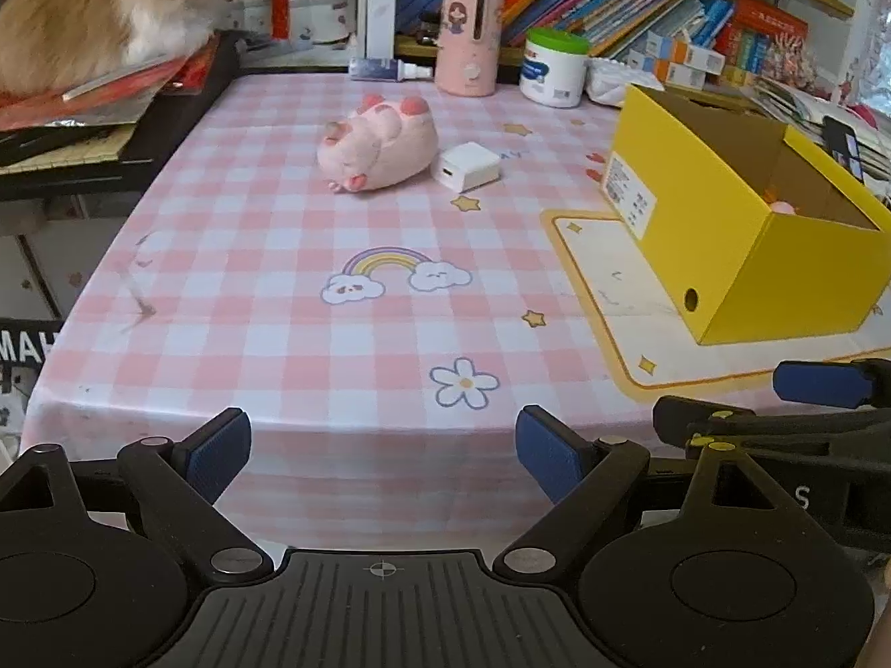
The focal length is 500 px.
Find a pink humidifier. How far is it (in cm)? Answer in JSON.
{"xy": [469, 33], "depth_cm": 57.9}
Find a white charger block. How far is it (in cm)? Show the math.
Location: (466, 167)
Endpoints: (435, 179), (497, 155)
Size in the image = √((497 − 435)² + (179 − 155)²) = 66 px
Actual size ≈ 6.2 cm
Depth = focal length × actual size ÷ size in the image = 500 × 6.2 ÷ 66 = 47.0 cm
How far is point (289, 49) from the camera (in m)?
0.78
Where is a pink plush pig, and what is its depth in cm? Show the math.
Location: (380, 143)
Endpoints: (318, 159), (434, 125)
Size in the image = √((434 − 318)² + (159 − 125)²) = 121 px
Actual size ≈ 10.3 cm
Depth = focal length × actual size ÷ size in the image = 500 × 10.3 ÷ 121 = 42.6 cm
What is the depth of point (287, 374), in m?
0.28
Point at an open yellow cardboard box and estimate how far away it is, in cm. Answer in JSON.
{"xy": [739, 235], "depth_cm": 26.4}
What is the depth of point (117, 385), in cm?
26.7
